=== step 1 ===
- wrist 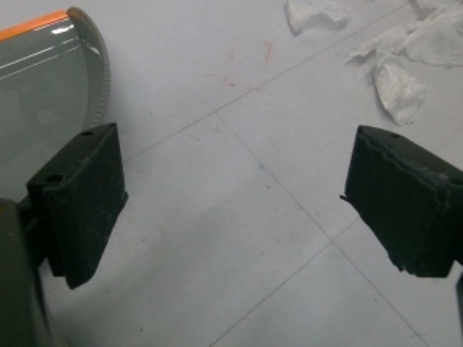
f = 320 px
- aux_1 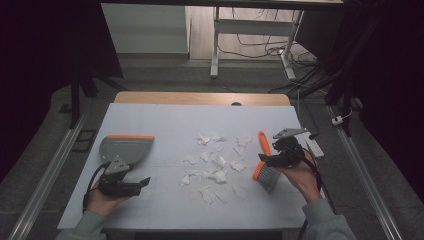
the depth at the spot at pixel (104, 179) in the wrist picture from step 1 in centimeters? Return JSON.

{"value_cm": 9.0}

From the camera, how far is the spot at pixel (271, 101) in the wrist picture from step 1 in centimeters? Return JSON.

{"value_cm": 18.6}

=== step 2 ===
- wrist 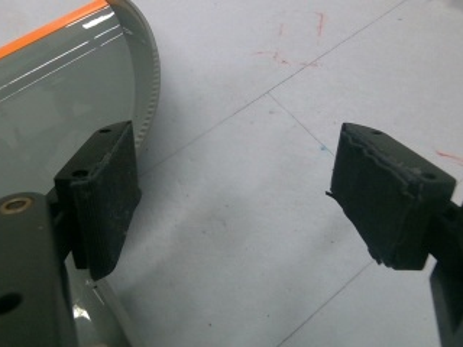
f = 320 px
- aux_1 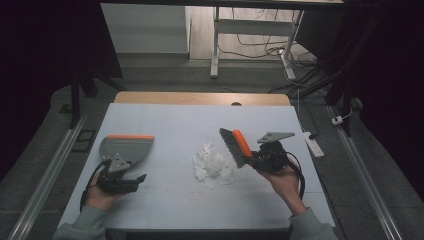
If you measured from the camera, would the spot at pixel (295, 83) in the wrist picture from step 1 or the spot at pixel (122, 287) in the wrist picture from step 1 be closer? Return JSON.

{"value": "spot at pixel (122, 287) in the wrist picture from step 1"}

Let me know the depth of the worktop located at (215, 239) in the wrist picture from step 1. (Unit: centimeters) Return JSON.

{"value_cm": 14.5}

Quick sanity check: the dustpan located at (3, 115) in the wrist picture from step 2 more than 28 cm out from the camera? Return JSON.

{"value": false}

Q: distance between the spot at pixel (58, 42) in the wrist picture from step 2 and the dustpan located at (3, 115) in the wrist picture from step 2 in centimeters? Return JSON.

{"value_cm": 5.5}

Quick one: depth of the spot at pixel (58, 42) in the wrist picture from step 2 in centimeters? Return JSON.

{"value_cm": 18.6}

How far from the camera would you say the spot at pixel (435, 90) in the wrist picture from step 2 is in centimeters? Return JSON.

{"value_cm": 16.5}

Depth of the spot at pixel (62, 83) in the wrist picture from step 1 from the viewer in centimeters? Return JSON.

{"value_cm": 17.8}

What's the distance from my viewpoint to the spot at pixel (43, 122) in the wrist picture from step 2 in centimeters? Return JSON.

{"value_cm": 16.4}

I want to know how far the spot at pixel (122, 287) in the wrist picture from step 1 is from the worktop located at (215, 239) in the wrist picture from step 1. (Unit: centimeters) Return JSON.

{"value_cm": 4.5}

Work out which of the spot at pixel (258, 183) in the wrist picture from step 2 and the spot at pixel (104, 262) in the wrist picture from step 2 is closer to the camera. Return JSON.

{"value": "spot at pixel (104, 262) in the wrist picture from step 2"}

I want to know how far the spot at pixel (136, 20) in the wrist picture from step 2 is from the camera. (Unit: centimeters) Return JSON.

{"value_cm": 16.9}

